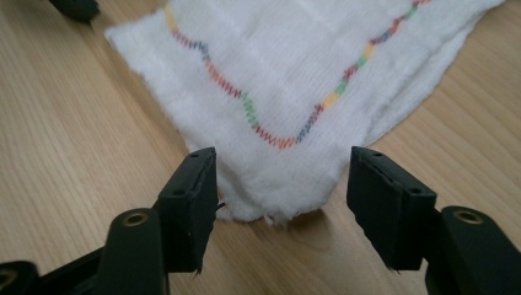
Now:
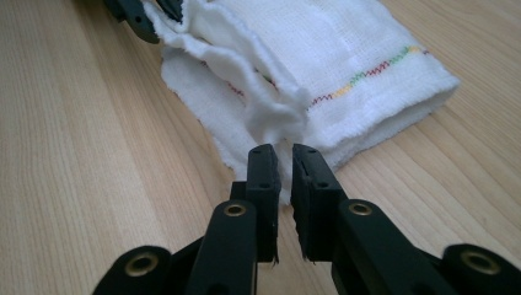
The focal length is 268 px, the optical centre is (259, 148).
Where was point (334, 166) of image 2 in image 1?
[378, 135]
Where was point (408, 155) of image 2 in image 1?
[440, 120]
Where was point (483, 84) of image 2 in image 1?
[494, 47]
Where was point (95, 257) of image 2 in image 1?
hidden
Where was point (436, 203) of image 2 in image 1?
[474, 166]
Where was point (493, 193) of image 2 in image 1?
[520, 152]
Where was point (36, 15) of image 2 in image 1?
out of view
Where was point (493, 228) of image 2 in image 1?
out of view
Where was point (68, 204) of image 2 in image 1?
[74, 203]
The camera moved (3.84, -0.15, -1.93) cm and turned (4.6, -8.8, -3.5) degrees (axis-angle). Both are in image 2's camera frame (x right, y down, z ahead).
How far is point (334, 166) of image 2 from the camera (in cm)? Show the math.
In image 1: (378, 135)
Lens distortion: small
Without the rotation = (378, 135) rotated by (-4.6, 8.8, 3.5) degrees = (431, 166)
Parallax in x = 431 - 334 = 97 px
Pixels from centre = 431 - 259 = 172 px
Depth = (focal length · move right - pixels from centre · move ahead) / parallax = (268 · 3.84 - 172 · (-1.93)) / 97 = (1029.12 - (-331.96)) / 97 = 1361.08 / 97 = 14.0 cm
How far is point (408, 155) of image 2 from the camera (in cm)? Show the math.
In image 1: (440, 120)
Lens distortion: small
Without the rotation = (440, 120) rotated by (-4.6, 8.8, 3.5) degrees = (507, 153)
Parallax in x = 507 - 408 = 99 px
Pixels from centre = 507 - 259 = 248 px
Depth = (focal length · move right - pixels from centre · move ahead) / parallax = (268 · 3.84 - 248 · (-1.93)) / 99 = (1029.12 - (-478.64)) / 99 = 1507.76 / 99 = 15.2 cm
